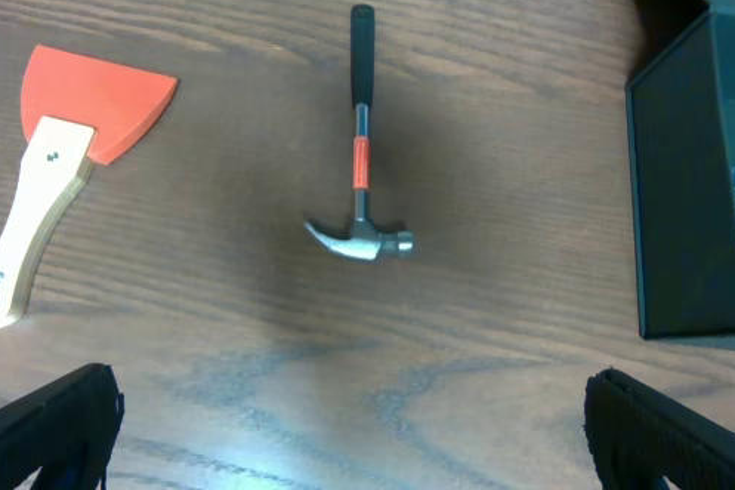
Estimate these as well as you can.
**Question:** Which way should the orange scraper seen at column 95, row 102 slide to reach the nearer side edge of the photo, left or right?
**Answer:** left

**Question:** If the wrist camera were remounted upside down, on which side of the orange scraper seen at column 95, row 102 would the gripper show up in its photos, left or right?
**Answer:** left

